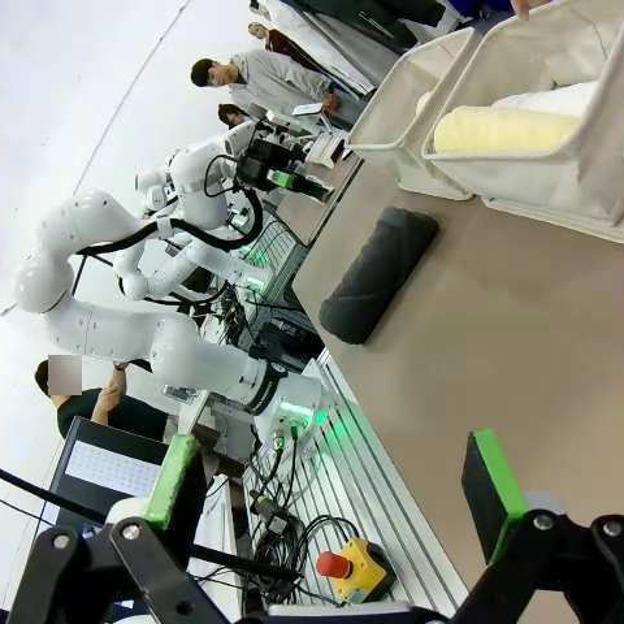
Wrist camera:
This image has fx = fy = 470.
Operator: Figure out the length of the grey towel seen at (x=380, y=273). [cm]
Robot: 21.3 cm
Operator: Width across the grey towel seen at (x=380, y=273), please. [cm]
Robot: 8.1 cm
Operator: For the grey towel seen at (x=380, y=273) and the white towel seen at (x=553, y=98), which is farther from the camera?
Robot: the grey towel
